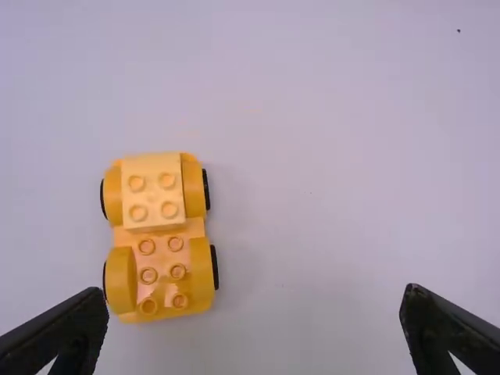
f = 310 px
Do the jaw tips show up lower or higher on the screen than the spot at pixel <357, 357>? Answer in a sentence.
In the photo, the jaw tips appear higher than the spot at pixel <357, 357>.
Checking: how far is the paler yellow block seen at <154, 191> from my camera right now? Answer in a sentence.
The paler yellow block seen at <154, 191> sits about 16.5cm away.
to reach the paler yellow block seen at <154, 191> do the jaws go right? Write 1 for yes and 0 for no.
0
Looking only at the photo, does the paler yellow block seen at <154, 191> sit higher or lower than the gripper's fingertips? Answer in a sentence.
The paler yellow block seen at <154, 191> is higher in the photo.
